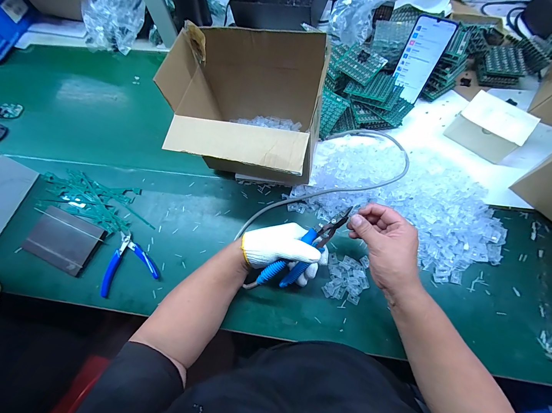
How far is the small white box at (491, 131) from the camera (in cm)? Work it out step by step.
Edges: (461, 110), (522, 145)
Actual size across the line of sight ≈ 14.5 cm
Apparent size = √((522 - 461)² + (145 - 110)²) = 70 px
Focal length ≈ 250 px
Depth = focal length · actual size / apparent size = 250 · 14.5 / 70 = 51.8 cm
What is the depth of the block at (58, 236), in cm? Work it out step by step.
Edges: (35, 223), (92, 255)
Actual size across the line of sight ≈ 13.0 cm
Apparent size = √((92 - 35)² + (255 - 223)²) = 65 px
Depth = focal length · actual size / apparent size = 250 · 13.0 / 65 = 50.0 cm
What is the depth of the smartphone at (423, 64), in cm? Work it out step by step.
Edges: (445, 19), (401, 98)
Actual size across the line of sight ≈ 19.5 cm
Apparent size = √((445 - 401)² + (98 - 19)²) = 90 px
Depth = focal length · actual size / apparent size = 250 · 19.5 / 90 = 54.2 cm
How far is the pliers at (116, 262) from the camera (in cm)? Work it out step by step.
Edges: (130, 233), (102, 297)
Actual size across the line of sight ≈ 13.8 cm
Apparent size = √((130 - 102)² + (297 - 233)²) = 70 px
Depth = focal length · actual size / apparent size = 250 · 13.8 / 70 = 49.3 cm
